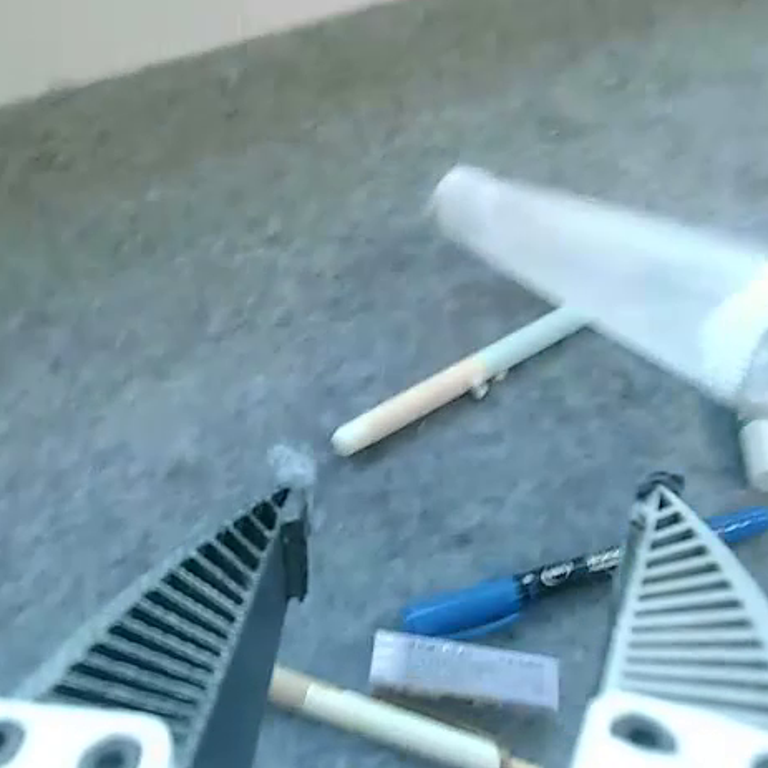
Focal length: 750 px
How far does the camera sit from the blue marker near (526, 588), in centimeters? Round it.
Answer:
26 cm.
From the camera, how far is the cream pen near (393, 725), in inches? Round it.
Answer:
9 in.
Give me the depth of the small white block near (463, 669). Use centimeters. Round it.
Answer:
24 cm.
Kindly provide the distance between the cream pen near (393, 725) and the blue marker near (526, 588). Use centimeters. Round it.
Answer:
7 cm.
